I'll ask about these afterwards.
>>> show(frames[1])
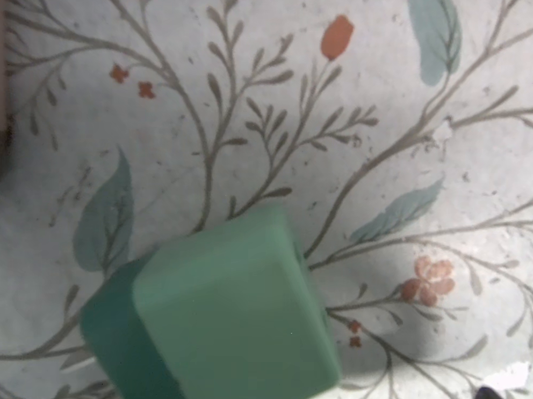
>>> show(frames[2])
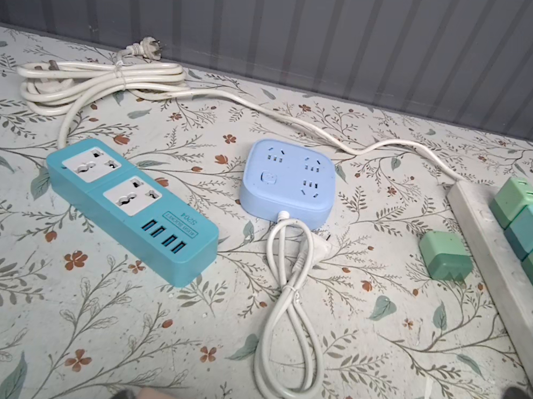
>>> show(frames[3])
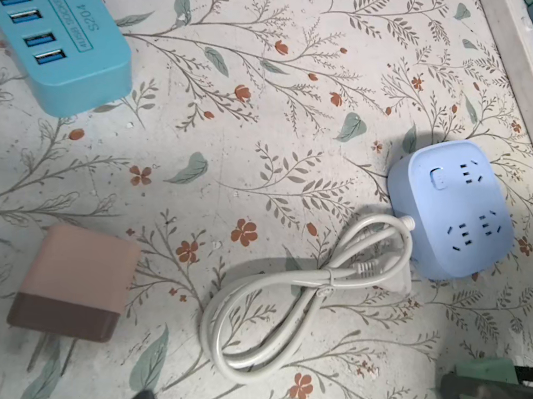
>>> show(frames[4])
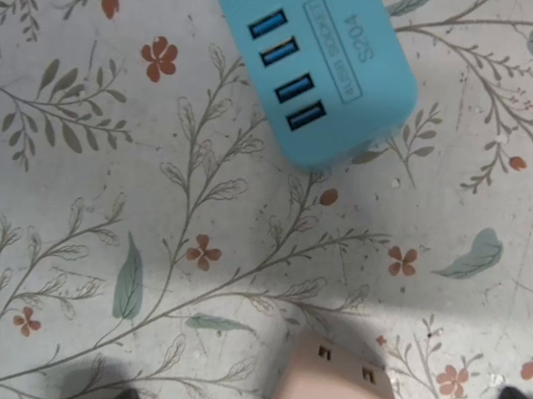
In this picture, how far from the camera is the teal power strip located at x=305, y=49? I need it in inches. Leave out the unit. 4.7
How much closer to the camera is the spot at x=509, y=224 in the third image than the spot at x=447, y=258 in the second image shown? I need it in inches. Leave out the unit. 2.7
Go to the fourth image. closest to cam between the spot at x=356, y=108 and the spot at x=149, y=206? spot at x=356, y=108
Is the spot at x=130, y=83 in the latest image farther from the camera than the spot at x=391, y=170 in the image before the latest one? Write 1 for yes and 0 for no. 0
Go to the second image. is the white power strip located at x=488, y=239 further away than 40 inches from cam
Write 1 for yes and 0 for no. 0
